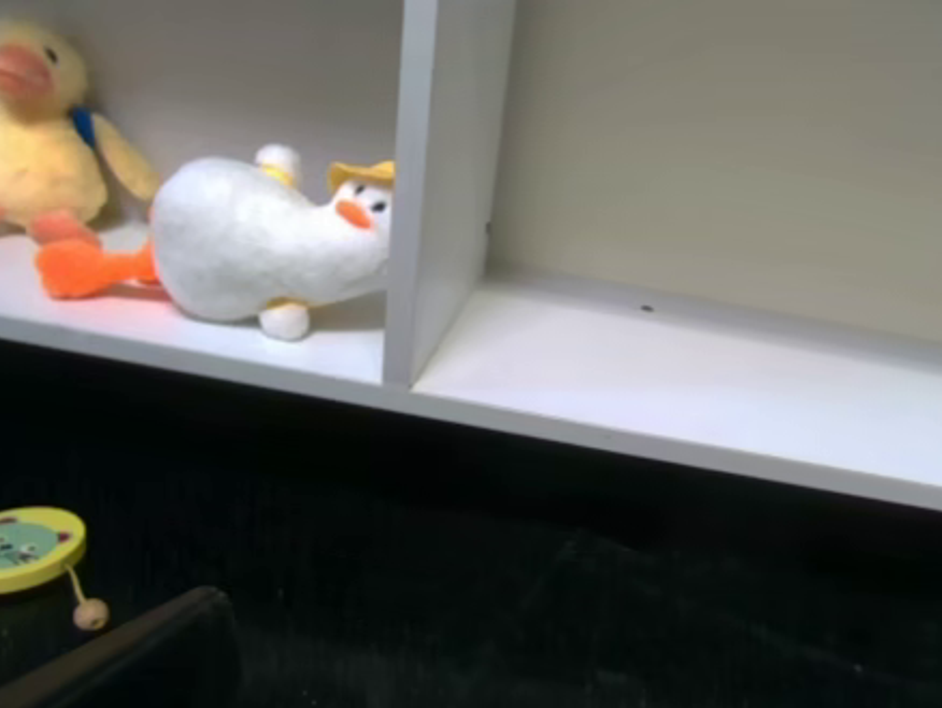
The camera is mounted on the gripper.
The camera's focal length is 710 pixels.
[request] Should someone push the white duck plush at (254, 255) leftward, as the camera sees it, to bring it within the gripper's reach?
[reply] No
[request] Tap the yellow duck plush at (39, 140) on its left side, camera view. Does the yellow duck plush at (39, 140) end up farther or closer, relative to the white duck plush at (254, 255)?
[reply] Closer
[request] If this image loads line by line from the bottom up, which of the white duck plush at (254, 255) or the yellow duck plush at (39, 140) appears on screen first?
[reply] The white duck plush
